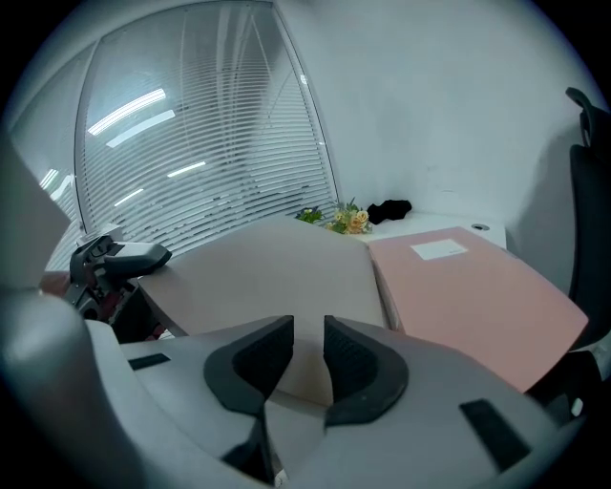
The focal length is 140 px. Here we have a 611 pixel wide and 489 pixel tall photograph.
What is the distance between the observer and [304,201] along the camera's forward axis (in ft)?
2.04

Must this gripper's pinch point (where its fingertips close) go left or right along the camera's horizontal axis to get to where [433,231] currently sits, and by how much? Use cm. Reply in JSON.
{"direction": "right", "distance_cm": 29.2}

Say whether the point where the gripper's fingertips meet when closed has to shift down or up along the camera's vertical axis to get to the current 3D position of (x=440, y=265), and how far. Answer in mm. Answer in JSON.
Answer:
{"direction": "up", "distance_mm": 23}

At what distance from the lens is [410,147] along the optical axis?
494 millimetres

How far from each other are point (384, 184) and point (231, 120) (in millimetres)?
779

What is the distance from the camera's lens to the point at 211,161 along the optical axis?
0.43 m

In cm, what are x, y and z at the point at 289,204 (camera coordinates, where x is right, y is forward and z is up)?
(-7.2, 59.4, 16.9)

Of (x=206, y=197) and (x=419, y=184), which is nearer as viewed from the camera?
(x=206, y=197)

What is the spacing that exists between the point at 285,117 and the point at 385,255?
679mm

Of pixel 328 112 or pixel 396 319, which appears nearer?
pixel 396 319

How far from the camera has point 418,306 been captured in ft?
0.42

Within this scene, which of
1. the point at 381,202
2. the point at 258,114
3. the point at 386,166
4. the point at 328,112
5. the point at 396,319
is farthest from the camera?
the point at 381,202

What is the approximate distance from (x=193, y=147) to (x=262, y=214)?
0.37m

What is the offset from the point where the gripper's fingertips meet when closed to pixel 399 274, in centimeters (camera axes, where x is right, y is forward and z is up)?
(14.1, 7.9, 1.0)

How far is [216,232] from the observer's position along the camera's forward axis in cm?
48.3

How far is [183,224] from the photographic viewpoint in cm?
42.3

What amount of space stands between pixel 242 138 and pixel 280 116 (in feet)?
0.66

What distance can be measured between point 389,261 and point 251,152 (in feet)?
1.92

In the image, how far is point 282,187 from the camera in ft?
1.86

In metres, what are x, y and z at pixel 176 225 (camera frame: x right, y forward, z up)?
(-0.463, 0.408, 0.068)

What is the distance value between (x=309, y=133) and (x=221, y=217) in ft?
1.78

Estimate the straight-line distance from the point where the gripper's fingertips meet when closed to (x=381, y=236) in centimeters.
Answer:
46.6

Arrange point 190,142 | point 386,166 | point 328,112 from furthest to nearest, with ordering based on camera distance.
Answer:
point 386,166 → point 328,112 → point 190,142

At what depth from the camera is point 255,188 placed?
0.52 meters

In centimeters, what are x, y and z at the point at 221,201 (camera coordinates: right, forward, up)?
(-31.3, 47.3, 15.8)

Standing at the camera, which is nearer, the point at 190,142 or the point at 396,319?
the point at 396,319

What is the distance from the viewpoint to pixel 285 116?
51.0cm
